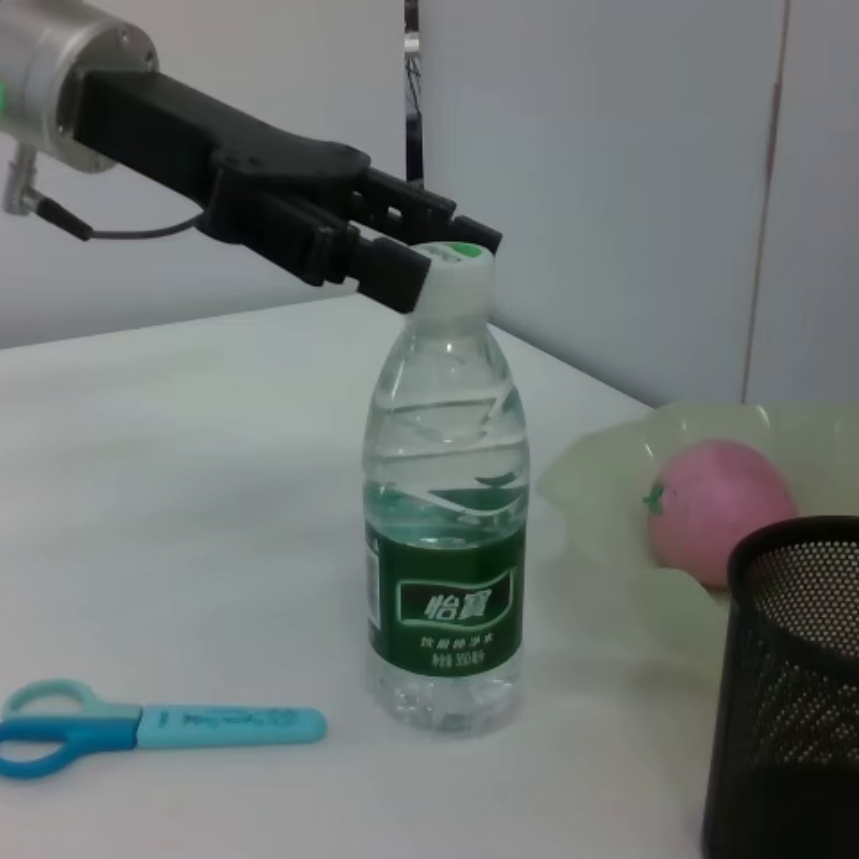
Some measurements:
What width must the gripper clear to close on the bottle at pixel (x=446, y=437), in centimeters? about 5.6 cm
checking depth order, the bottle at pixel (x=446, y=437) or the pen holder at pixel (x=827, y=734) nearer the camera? the pen holder
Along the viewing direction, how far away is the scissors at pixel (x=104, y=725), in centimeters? about 40.4 cm
